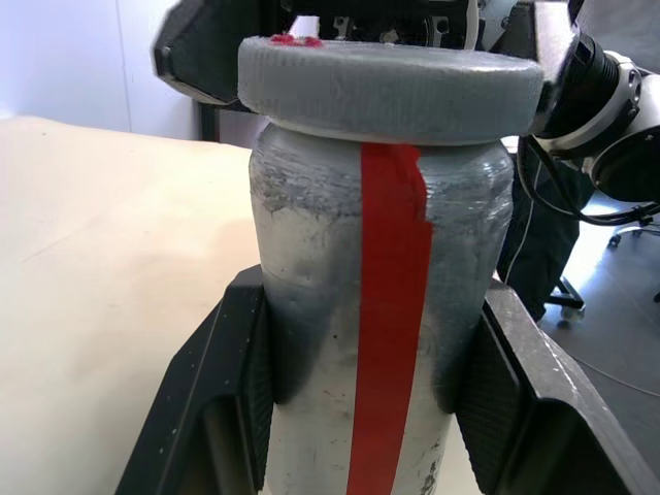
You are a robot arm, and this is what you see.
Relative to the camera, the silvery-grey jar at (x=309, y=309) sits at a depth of 66mm.
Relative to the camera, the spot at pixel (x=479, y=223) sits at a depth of 61mm.
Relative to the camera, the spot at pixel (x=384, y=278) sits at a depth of 60mm.
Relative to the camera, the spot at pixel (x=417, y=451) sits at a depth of 80mm.
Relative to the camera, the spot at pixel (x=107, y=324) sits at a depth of 247mm.
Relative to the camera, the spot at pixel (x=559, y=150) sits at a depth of 265mm.
